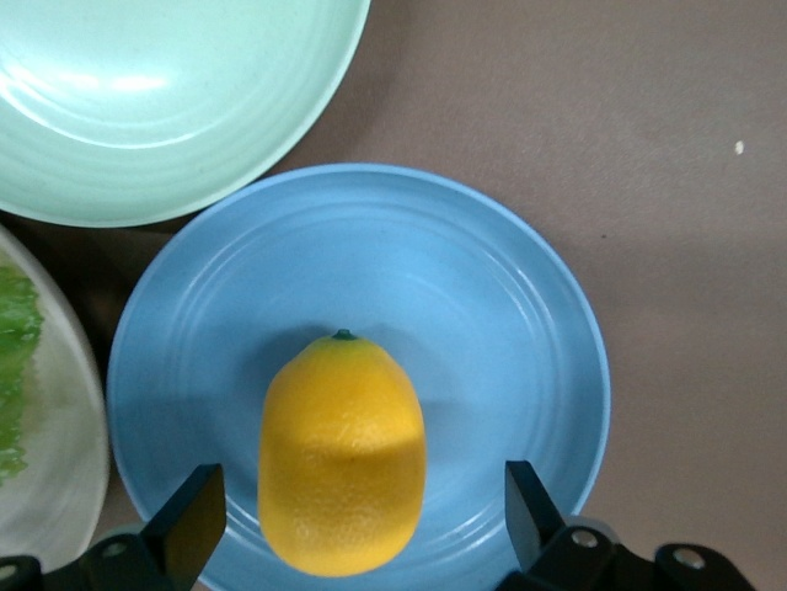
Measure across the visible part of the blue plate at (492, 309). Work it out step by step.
Real size: about 18.9 cm
Edges: (108, 377), (609, 377)
Size in pixels = 609 - 108 = 501 px
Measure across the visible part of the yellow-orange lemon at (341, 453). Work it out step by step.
Real size: about 5.8 cm
Edges: (259, 449), (426, 458)
Size in pixels = sqrt((426 - 259)^2 + (458 - 449)^2) = 167 px
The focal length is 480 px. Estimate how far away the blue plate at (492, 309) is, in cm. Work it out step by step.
Depth = focal length * real size / size in pixels = 480 * 18.9 / 501 = 18.1 cm
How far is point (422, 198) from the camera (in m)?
0.17
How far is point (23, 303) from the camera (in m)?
0.19
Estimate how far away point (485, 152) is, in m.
0.19
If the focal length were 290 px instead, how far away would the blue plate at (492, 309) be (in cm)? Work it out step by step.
Depth = focal length * real size / size in pixels = 290 * 18.9 / 501 = 10.9 cm
